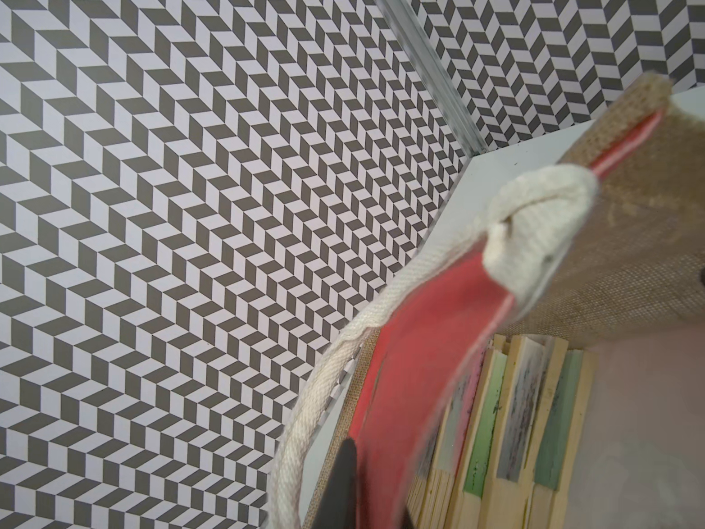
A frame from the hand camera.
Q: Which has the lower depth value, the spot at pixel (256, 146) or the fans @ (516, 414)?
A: fans @ (516, 414)
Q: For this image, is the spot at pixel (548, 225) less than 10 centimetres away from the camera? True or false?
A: true
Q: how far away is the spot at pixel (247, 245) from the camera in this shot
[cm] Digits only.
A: 44.1
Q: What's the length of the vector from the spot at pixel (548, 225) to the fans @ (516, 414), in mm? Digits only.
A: 245
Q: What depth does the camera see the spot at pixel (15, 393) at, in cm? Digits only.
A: 30.5
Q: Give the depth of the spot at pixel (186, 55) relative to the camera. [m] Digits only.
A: 0.386
